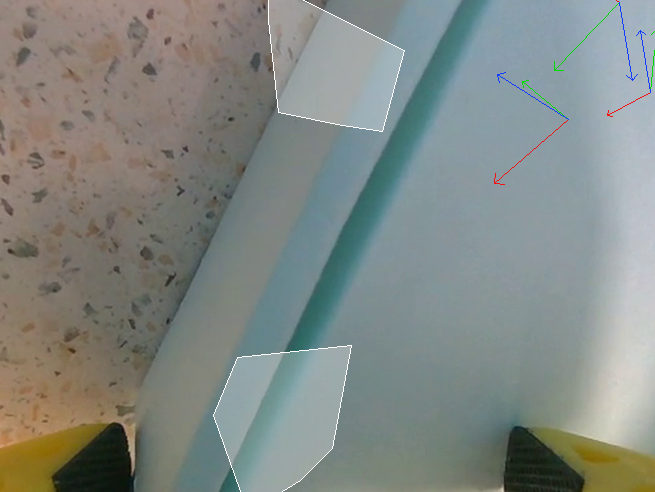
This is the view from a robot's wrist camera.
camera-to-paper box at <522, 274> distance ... 3.3 in
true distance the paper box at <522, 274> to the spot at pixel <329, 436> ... 1.6 in
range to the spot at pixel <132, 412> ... 4.0 in
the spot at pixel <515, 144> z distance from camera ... 3.0 in
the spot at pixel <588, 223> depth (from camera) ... 3.4 in
